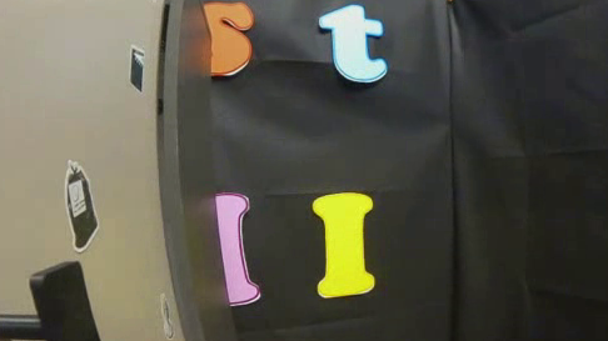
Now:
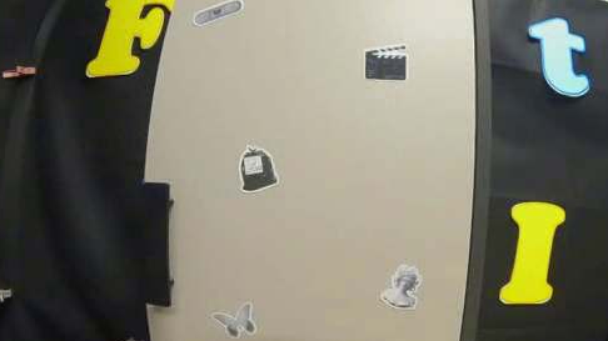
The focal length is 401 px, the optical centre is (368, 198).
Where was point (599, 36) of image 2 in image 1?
[402, 18]
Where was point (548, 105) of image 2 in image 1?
[345, 94]
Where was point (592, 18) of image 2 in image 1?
[395, 0]
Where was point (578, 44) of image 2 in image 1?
[375, 28]
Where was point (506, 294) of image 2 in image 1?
[324, 288]
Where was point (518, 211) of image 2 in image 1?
[320, 205]
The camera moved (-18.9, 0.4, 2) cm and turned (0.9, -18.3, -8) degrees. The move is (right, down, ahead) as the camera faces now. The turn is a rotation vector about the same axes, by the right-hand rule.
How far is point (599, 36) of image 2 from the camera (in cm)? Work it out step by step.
Same point in image 1: (402, 18)
Lens distortion: too large to triangulate
Depth ≈ 101.6 cm
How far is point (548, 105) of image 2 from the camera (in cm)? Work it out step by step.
Same point in image 1: (345, 94)
Lens distortion: too large to triangulate
Depth ≈ 99.6 cm
